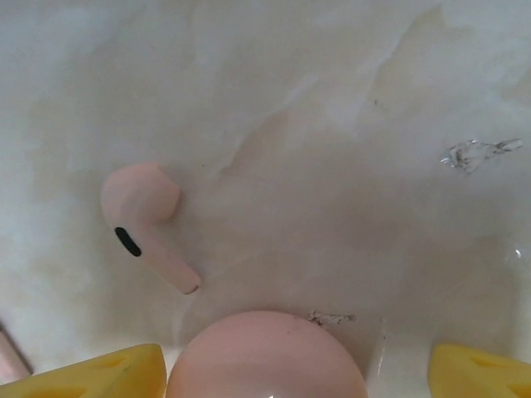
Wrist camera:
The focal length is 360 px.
1. Shift needed to aim at the pale-pink case at (268, 360), excluding any forward motion?
left: 0.7 centimetres / up: 0.9 centimetres
2. To point the jaws dead-on at the salmon earbud at (143, 226), how much should they move horizontally and vertically in the gripper frame?
left: 3.4 centimetres / up: 3.8 centimetres
3. What is the depth value of the salmon earbud at (143, 226)?
about 7.9 centimetres
